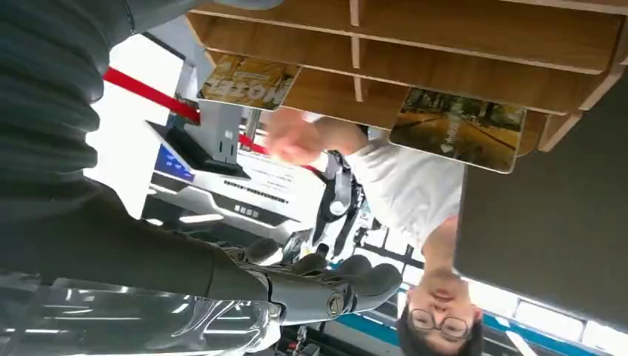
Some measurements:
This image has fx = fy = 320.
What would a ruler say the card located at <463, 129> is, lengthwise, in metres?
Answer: approximately 0.054 m
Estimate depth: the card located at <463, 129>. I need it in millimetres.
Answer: approximately 147 mm
